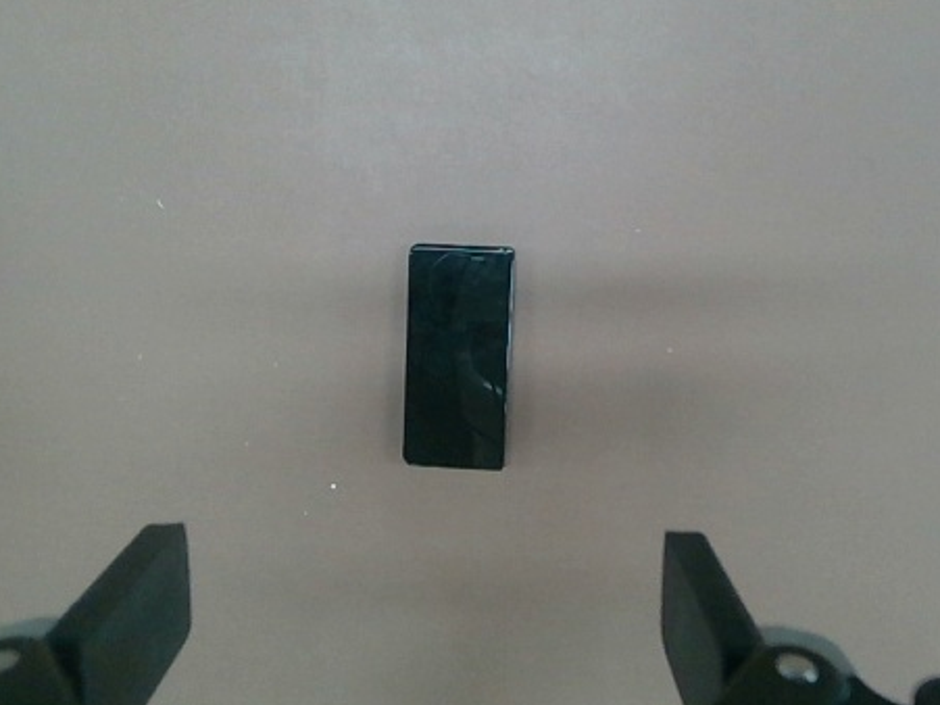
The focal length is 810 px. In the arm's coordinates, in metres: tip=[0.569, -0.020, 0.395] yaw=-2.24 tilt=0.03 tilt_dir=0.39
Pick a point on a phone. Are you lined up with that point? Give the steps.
Phone: pixel (461, 284)
Going straight down, the gripper lands at: (480, 285)
Offset right in the picture ≈ -0.013 m
Offset up in the picture ≈ 0.000 m
Picture right, in the arm's axes = (cos(yaw), sin(yaw)) = (cos(-2.24), sin(-2.24)) = (-0.620, -0.784)
Picture up, in the arm's axes = (-sin(yaw), cos(yaw)) = (0.784, -0.620)
Move = offset right × picture right + offset up × picture up = -0.013 × (-0.620, -0.784) + 0.000 × (0.784, -0.620) = (0.008, 0.010) m
Goal = tip + move = (0.569, -0.020) + (0.008, 0.010) = (0.577, -0.010) m
Length of the move = √(0.008² + 0.010²) = 0.013 m
Lined up (within 0.02 m)? 0.013 < 0.02, so yes
